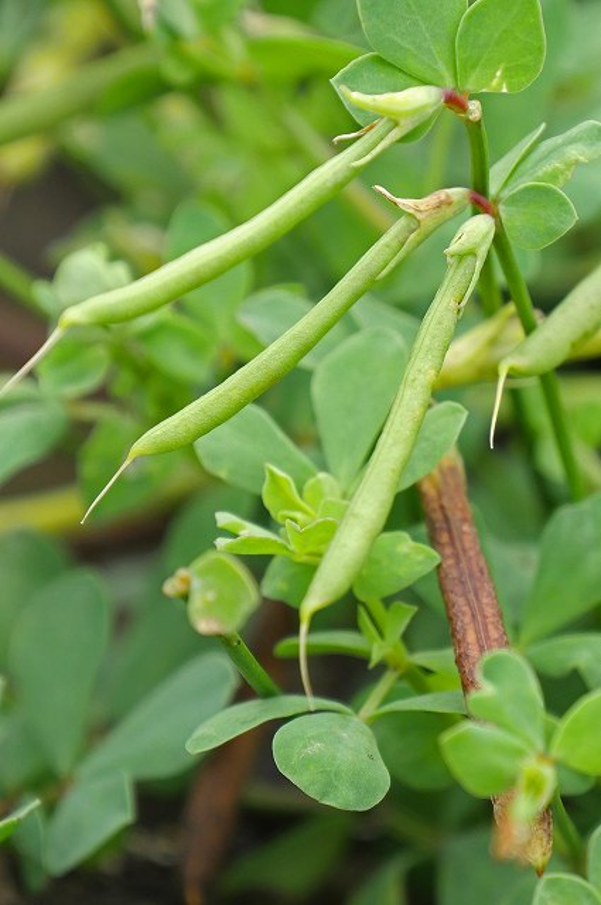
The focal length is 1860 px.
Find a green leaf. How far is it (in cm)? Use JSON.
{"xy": [60, 663], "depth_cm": 13.7}
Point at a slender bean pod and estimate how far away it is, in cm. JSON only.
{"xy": [398, 426], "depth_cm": 9.7}
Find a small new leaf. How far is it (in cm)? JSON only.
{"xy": [509, 697], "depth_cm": 9.0}
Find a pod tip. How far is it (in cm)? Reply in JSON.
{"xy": [497, 405], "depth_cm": 10.1}
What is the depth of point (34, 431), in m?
0.132
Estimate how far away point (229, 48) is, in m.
0.145
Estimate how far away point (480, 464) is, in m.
0.165
